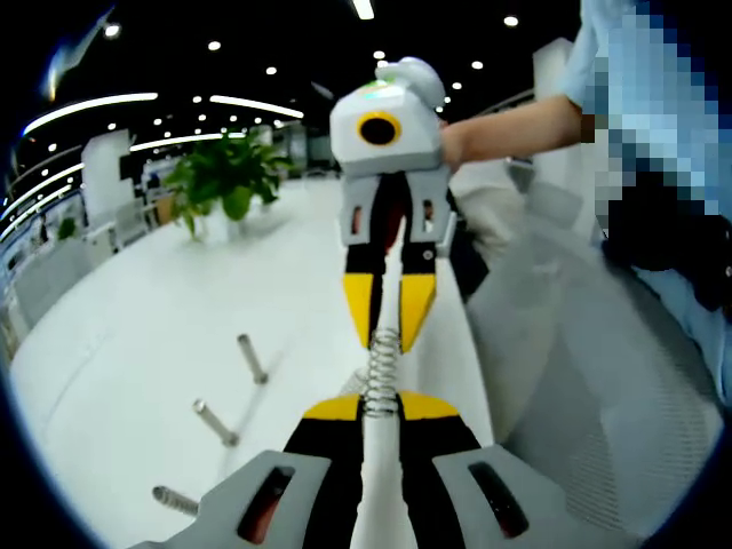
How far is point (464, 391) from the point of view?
206mm

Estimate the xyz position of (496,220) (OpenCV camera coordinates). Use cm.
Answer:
(49.5, -24.2, 87.1)

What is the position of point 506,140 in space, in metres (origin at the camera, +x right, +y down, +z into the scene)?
(0.156, -0.166, 0.222)

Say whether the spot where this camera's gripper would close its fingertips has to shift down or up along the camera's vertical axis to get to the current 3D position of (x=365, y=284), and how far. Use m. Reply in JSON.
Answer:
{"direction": "up", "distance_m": 0.056}

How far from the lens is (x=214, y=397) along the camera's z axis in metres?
0.184

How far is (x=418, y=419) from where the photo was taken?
0.257ft

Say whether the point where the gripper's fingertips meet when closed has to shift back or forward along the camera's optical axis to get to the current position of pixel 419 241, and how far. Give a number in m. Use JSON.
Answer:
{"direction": "forward", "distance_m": 0.035}

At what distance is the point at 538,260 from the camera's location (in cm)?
23.2

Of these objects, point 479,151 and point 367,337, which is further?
point 479,151

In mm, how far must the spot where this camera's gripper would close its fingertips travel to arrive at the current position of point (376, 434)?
88

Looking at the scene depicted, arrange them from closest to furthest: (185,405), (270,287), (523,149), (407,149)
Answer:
(407,149) → (185,405) → (523,149) → (270,287)

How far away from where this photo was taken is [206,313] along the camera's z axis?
298 mm

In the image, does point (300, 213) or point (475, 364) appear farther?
point (300, 213)

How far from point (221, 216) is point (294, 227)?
0.210 meters

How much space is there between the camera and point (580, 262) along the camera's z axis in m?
0.178

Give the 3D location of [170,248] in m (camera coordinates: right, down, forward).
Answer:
(-0.612, -0.095, 0.542)

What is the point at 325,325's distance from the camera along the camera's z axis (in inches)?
11.53

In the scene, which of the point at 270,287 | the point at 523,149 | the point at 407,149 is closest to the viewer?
the point at 407,149

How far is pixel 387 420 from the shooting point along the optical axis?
18.3 centimetres

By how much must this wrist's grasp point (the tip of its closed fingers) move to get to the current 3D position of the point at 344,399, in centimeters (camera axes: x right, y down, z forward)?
(-1.6, -0.7, -2.0)

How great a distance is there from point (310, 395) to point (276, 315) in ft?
0.459

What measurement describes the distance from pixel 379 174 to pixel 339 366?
18.4cm

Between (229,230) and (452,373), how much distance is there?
1.985 ft

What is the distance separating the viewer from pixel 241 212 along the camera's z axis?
0.499 meters

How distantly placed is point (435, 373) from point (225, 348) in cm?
24.0

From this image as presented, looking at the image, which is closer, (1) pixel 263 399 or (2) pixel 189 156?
(1) pixel 263 399

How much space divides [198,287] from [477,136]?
1.607 feet
